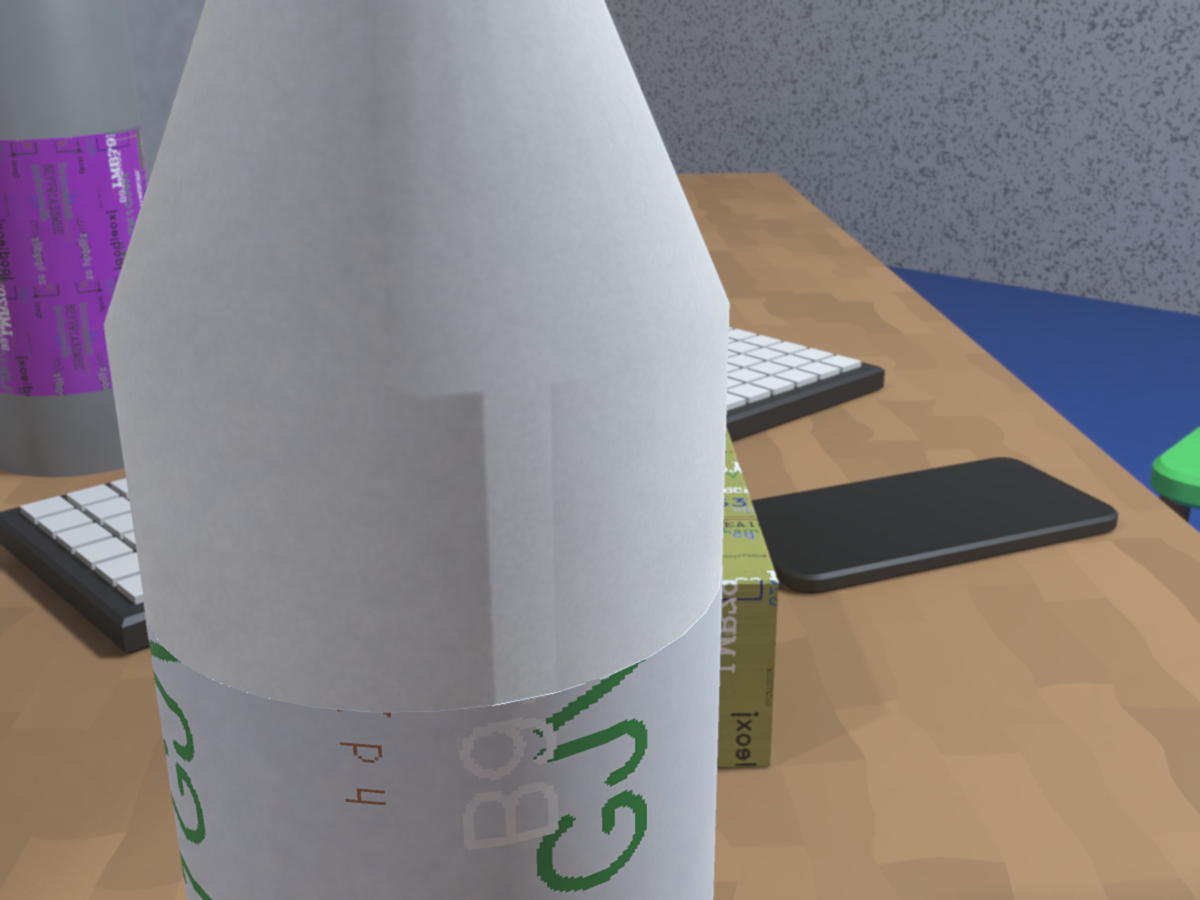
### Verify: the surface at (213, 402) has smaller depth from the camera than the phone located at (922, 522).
yep

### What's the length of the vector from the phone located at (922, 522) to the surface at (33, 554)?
353 millimetres

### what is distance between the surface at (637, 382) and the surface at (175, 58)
3817 millimetres

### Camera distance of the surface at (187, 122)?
140 millimetres

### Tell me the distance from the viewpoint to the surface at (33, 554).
506 millimetres

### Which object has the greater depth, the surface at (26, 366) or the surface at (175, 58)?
the surface at (175, 58)

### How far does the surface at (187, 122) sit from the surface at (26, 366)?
502 millimetres

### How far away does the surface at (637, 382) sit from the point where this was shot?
139 millimetres

